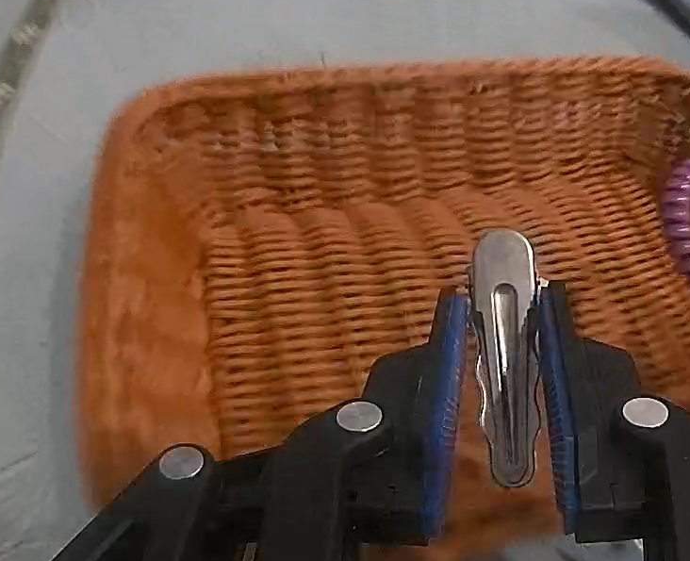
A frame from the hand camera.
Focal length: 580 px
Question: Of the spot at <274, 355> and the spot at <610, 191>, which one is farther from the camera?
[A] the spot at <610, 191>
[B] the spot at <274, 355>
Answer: [A]

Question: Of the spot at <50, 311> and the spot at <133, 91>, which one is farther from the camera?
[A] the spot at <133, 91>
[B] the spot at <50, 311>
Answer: [A]

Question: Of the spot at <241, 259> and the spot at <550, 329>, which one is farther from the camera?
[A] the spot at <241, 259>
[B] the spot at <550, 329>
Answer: [A]

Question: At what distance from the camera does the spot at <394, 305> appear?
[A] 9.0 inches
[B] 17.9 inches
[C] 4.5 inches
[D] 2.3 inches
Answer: [A]

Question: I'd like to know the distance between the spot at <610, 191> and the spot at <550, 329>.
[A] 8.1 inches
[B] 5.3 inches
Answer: [A]

